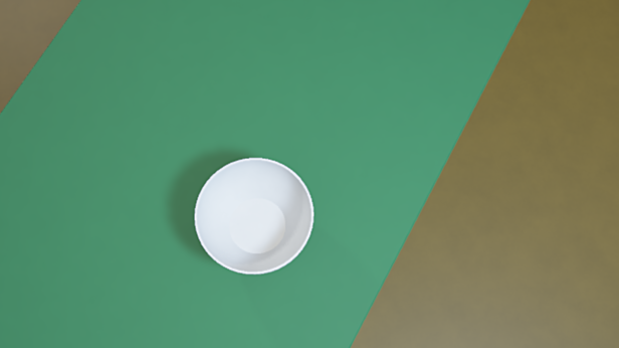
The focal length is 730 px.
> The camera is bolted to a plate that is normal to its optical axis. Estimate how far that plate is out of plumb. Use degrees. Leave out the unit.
74
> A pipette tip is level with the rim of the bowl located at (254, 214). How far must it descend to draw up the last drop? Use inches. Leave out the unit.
2.3
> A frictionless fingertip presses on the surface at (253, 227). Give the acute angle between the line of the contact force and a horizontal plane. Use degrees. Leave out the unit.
90
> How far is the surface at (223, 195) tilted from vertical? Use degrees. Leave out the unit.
36
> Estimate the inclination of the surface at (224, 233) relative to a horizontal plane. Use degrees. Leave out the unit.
45
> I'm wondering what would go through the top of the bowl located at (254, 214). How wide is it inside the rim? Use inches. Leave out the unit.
5.3
